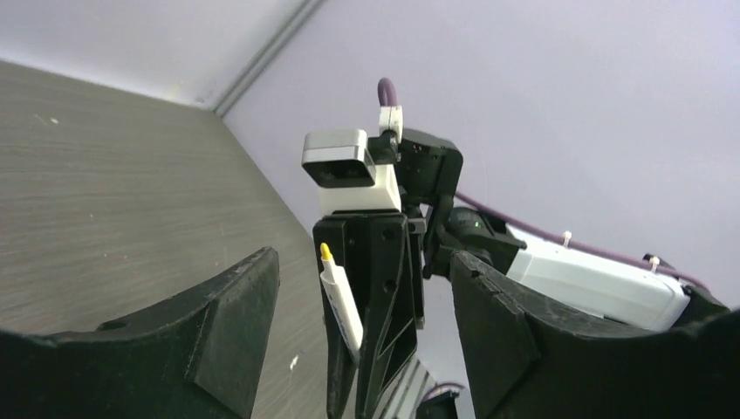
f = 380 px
Laterally, the yellow cap lies away from the gripper tips by 0.026 meters to the left.
Distance from the claw tips to the white pen is estimated at 0.073 meters.
The gripper's remaining advance to be level with the yellow cap is 0.046 meters.
